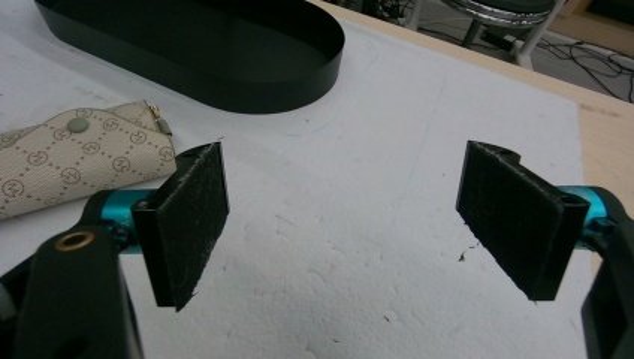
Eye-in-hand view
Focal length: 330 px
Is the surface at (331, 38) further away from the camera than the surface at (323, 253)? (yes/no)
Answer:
Yes
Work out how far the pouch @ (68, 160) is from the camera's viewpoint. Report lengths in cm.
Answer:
17.2 centimeters
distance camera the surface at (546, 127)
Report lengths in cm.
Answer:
28.5 centimeters
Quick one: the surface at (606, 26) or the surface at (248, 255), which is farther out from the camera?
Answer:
The surface at (606, 26)
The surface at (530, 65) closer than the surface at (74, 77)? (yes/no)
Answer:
No
